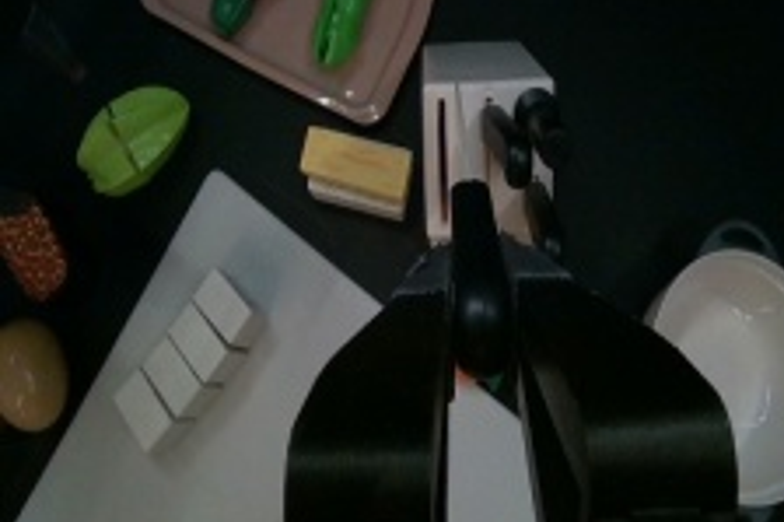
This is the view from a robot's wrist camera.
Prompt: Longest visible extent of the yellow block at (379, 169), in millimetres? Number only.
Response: 78

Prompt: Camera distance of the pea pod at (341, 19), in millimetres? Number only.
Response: 418

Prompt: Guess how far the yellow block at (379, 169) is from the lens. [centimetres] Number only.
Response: 39.3

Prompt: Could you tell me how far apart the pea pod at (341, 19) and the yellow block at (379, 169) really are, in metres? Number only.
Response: 0.096

